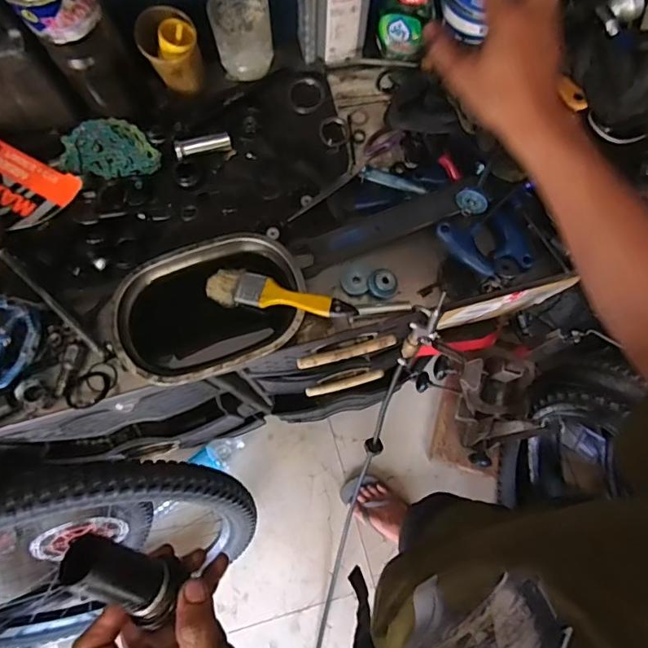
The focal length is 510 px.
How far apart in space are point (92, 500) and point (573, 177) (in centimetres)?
79.0

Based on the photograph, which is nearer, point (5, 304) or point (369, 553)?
point (5, 304)

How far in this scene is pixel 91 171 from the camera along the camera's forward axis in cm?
64.4

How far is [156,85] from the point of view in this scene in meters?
0.68

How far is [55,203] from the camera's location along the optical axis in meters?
0.61

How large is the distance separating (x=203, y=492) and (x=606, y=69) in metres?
0.87

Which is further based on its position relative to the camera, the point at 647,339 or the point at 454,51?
the point at 454,51

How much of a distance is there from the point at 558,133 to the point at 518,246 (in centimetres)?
21.9

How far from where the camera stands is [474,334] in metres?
1.20

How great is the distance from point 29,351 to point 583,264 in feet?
1.87

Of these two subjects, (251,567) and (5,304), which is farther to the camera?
(251,567)

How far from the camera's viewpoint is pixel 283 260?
0.60 m

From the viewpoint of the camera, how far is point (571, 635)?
0.22 meters

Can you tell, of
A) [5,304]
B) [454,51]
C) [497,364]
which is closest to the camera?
[454,51]

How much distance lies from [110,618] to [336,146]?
55.7cm

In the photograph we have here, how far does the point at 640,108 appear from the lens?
1.850ft

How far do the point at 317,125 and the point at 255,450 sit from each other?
928 millimetres

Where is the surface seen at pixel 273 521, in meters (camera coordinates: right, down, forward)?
(-0.131, 0.517, 1.339)

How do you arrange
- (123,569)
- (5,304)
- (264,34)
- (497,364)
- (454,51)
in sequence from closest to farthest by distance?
1. (123,569)
2. (454,51)
3. (5,304)
4. (264,34)
5. (497,364)

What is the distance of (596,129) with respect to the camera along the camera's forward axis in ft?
2.00

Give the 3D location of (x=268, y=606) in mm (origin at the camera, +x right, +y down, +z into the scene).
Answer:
(-138, 710, 1282)

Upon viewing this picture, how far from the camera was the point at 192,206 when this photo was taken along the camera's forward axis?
2.114ft

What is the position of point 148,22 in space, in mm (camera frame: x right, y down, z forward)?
(-201, -347, 596)
